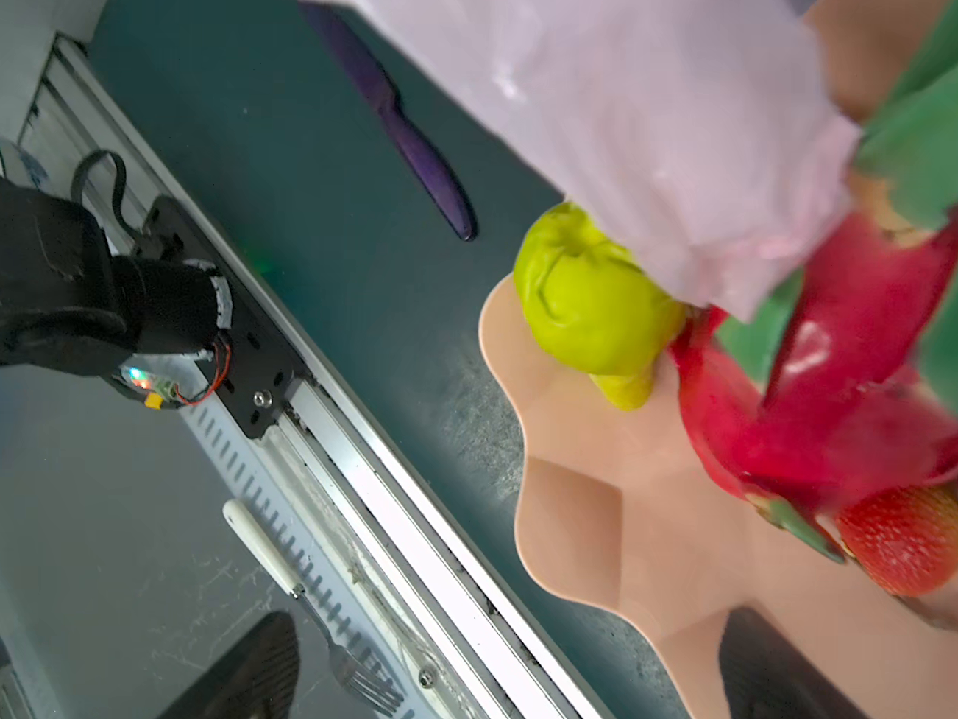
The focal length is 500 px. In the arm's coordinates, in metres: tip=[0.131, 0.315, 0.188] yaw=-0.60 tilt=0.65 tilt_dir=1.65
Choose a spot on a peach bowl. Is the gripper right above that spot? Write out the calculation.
Peach bowl: at (619, 527)
Going straight down, the gripper lands at: (638, 478)
Offset right in the picture ≈ -0.006 m
Offset up in the picture ≈ -0.019 m
Picture right, in the arm's axes = (cos(yaw), sin(yaw)) = (cos(-0.60), sin(-0.60)) = (0.825, -0.565)
Picture up, in the arm's axes = (-sin(yaw), cos(yaw)) = (0.565, 0.825)
Move = offset right · picture right + offset up · picture up = -0.006 · (0.825, -0.565) + (-0.019) · (0.565, 0.825) = (-0.016, -0.012) m
New position = tip + move = (0.131, 0.315) + (-0.016, -0.012) = (0.115, 0.303) m
Length of the move = √((-0.016)² + (-0.012)²) = 0.02000 m
Lined up (within 0.02 m)? 0.02000 ≥ 0.02, so no
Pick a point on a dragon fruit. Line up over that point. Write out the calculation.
Dragon fruit: at (848, 388)
Going straight down, the gripper lands at: (638, 478)
Offset right in the picture ≈ 0.072 m
Offset up in the picture ≈ 0.044 m
Picture right, in the arm's axes = (cos(yaw), sin(yaw)) = (cos(-0.60), sin(-0.60)) = (0.825, -0.565)
Picture up, in the arm's axes = (-sin(yaw), cos(yaw)) = (0.565, 0.825)
Move = offset right · picture right + offset up · picture up = 0.072 · (0.825, -0.565) + 0.044 · (0.565, 0.825) = (0.084, -0.004) m
New position = tip + move = (0.131, 0.315) + (0.084, -0.004) = (0.215, 0.311) m
Length of the move = √(0.084² + (-0.004)²) = 0.084 m
Already lined up (within 0.02 m)? 0.084 ≥ 0.02, so no
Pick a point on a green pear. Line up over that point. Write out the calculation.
Green pear: at (589, 312)
Going straight down, the gripper lands at: (638, 478)
Offset right in the picture ≈ -0.002 m
Offset up in the picture ≈ 0.067 m
Picture right, in the arm's axes = (cos(yaw), sin(yaw)) = (cos(-0.60), sin(-0.60)) = (0.825, -0.565)
Picture up, in the arm's axes = (-sin(yaw), cos(yaw)) = (0.565, 0.825)
Move = offset right · picture right + offset up · picture up = -0.002 · (0.825, -0.565) + 0.067 · (0.565, 0.825) = (0.036, 0.056) m
New position = tip + move = (0.131, 0.315) + (0.036, 0.056) = (0.167, 0.371) m
Length of the move = √(0.036² + 0.056²) = 0.067 m
Already lined up (within 0.02 m)? 0.067 ≥ 0.02, so no
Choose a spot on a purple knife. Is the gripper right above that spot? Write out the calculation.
Purple knife: at (391, 113)
Going straight down, the gripper lands at: (638, 478)
Offset right in the picture ≈ -0.155 m
Offset up in the picture ≈ 0.204 m
Picture right, in the arm's axes = (cos(yaw), sin(yaw)) = (cos(-0.60), sin(-0.60)) = (0.825, -0.565)
Picture up, in the arm's axes = (-sin(yaw), cos(yaw)) = (0.565, 0.825)
Move = offset right · picture right + offset up · picture up = -0.155 · (0.825, -0.565) + 0.204 · (0.565, 0.825) = (-0.013, 0.256) m
New position = tip + move = (0.131, 0.315) + (-0.013, 0.256) = (0.118, 0.571) m
Length of the move = √((-0.013)² + 0.256²) = 0.256 m
Lined up (within 0.02 m)? 0.256 ≥ 0.02, so no
